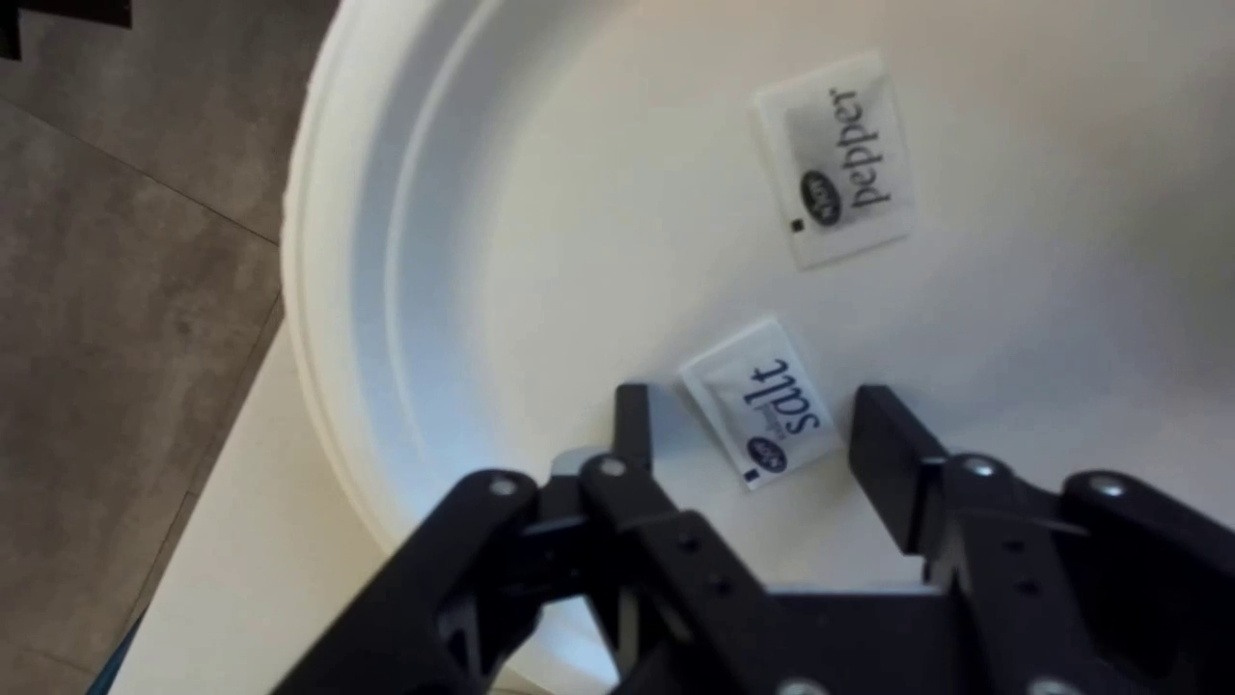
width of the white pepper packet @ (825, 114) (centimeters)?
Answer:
2.7 cm
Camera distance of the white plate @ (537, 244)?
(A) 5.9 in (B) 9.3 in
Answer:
A
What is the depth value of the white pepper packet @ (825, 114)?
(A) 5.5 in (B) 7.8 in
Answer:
A
